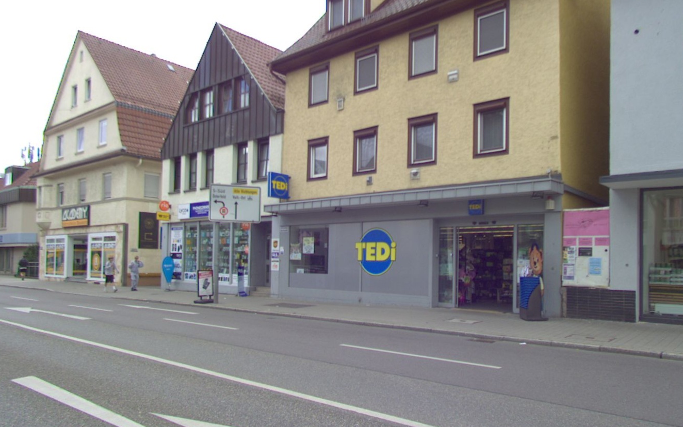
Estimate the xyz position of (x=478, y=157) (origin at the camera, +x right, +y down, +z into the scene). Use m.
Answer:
(3.84, -1.53, 14.50)

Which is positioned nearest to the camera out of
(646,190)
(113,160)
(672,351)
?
(672,351)

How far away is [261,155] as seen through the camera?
70.4 feet

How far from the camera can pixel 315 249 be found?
18.6 meters

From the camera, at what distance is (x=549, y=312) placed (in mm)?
12733

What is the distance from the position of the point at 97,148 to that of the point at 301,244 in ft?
59.1

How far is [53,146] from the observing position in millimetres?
35545

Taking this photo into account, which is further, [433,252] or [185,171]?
[185,171]

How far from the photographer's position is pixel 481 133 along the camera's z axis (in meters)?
14.6

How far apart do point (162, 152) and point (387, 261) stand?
14812 millimetres

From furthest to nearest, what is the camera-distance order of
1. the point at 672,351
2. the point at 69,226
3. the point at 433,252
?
1. the point at 69,226
2. the point at 433,252
3. the point at 672,351

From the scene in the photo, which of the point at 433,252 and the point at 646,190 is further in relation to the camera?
the point at 433,252

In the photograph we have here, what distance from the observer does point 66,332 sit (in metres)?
10.1

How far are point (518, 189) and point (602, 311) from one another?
134 inches

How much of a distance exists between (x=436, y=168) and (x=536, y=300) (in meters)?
4.97

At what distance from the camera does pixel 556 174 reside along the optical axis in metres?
13.0

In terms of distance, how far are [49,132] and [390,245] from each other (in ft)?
96.0

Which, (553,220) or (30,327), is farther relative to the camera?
(553,220)

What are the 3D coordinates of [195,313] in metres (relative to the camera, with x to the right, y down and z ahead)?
(-4.34, 2.90, 15.19)

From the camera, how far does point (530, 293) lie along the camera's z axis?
12212 mm

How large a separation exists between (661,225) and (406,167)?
706cm

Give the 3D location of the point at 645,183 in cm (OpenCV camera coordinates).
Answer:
(674, -63, 1141)

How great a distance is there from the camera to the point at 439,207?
15091 mm
